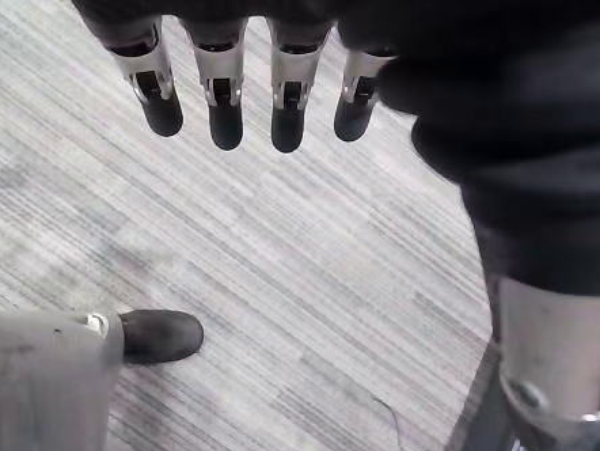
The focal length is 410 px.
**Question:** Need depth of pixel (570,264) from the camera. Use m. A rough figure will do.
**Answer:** Pixel (570,264) sits about 0.07 meters away.

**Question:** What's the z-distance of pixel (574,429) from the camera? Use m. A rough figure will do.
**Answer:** Somewhere near 0.09 meters.

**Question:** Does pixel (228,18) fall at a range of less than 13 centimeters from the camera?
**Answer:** yes

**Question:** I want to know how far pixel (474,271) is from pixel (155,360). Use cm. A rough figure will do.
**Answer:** Approximately 51 centimeters.

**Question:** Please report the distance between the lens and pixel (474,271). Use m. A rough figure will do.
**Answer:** Somewhere near 0.69 meters.

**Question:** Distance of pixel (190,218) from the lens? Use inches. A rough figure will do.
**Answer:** It's 22 inches away.

